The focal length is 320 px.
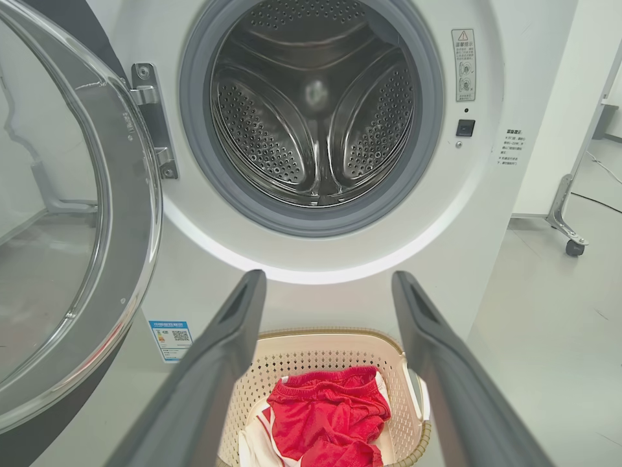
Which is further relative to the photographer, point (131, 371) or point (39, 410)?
point (131, 371)

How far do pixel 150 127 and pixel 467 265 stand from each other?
0.490 meters

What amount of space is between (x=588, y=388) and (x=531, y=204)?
729mm

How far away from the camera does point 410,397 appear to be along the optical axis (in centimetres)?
44.8

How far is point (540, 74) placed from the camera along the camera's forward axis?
13.55 inches

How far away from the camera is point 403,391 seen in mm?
470

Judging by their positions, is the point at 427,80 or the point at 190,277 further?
the point at 190,277

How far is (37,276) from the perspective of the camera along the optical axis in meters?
0.256

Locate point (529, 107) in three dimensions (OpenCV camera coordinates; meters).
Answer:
(0.268, -0.155, 0.363)

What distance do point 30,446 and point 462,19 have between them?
588 millimetres

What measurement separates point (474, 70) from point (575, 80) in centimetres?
84.4

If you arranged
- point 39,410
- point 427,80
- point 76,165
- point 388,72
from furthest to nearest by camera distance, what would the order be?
point 388,72, point 427,80, point 76,165, point 39,410

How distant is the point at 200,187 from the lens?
449 millimetres

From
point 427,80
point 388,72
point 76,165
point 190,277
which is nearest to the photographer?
point 76,165

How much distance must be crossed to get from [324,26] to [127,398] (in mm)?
777

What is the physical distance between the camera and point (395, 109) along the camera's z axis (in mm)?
718

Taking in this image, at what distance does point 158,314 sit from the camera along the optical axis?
549 mm

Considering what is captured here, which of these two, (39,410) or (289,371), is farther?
(289,371)

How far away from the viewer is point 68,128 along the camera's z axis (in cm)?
26.0

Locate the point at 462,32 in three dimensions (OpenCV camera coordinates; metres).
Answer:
(0.173, -0.230, 0.340)

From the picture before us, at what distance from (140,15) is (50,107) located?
0.563 feet

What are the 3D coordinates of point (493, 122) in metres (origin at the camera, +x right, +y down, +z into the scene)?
(0.230, -0.140, 0.379)

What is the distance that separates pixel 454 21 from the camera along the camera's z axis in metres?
0.335
